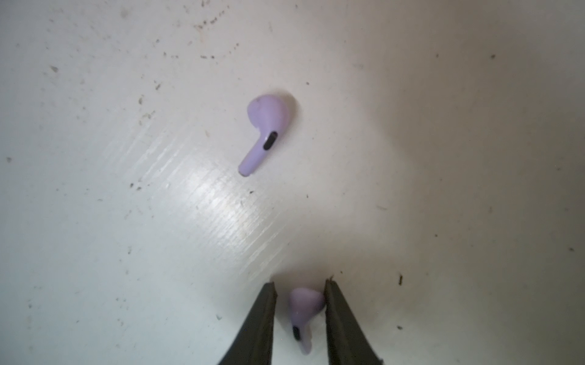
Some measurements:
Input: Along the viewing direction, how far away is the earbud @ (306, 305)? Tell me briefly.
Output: The depth is 9.2 centimeters.
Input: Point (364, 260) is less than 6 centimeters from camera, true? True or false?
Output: false
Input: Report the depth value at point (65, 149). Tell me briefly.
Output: I'd say 8.7 centimeters.
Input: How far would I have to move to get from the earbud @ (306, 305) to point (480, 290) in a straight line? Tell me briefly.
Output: That's roughly 8.3 centimeters.
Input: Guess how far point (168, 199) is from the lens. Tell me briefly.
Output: Maybe 9.0 centimeters.
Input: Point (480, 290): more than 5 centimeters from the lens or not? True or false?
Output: true
